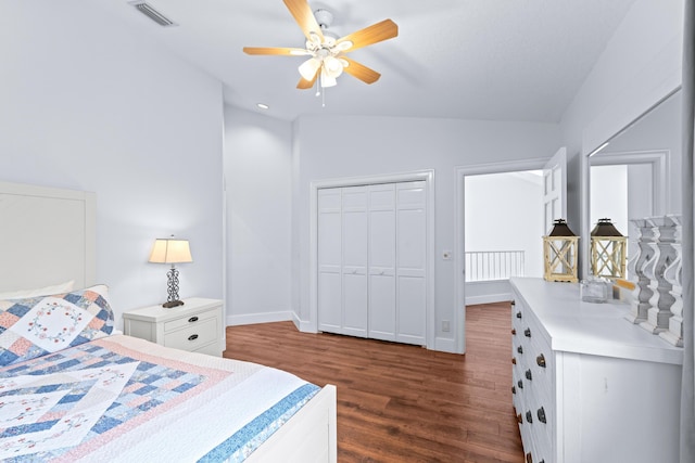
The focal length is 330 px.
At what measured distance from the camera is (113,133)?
259 centimetres

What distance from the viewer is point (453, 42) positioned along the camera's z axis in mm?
2135

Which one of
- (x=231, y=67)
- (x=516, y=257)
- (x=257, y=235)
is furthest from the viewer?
(x=516, y=257)

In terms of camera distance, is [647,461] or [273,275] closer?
[647,461]

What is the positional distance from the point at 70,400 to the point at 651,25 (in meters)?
2.83

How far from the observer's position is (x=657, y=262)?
1.18 m

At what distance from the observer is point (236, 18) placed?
237 centimetres

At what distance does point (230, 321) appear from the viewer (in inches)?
177

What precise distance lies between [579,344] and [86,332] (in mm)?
2394

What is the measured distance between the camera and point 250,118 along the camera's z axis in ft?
14.8

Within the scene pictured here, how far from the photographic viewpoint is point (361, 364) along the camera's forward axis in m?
3.24

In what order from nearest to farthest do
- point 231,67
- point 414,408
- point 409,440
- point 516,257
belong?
point 409,440
point 414,408
point 231,67
point 516,257

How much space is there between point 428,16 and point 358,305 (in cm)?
311

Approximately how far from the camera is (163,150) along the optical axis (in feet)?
9.86

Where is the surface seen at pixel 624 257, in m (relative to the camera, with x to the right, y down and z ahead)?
(1.37, 0.13, 1.62)

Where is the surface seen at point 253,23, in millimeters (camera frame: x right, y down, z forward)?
(-679, -1507, 2373)

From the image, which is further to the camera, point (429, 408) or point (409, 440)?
point (429, 408)

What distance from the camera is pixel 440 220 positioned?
12.0 ft

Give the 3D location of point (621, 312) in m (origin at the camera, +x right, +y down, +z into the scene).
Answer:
(1.19, 0.35, 1.43)

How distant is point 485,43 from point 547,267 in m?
1.60

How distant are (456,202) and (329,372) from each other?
2.18 m

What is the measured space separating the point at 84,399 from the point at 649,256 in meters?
2.19

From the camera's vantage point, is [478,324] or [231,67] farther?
[478,324]
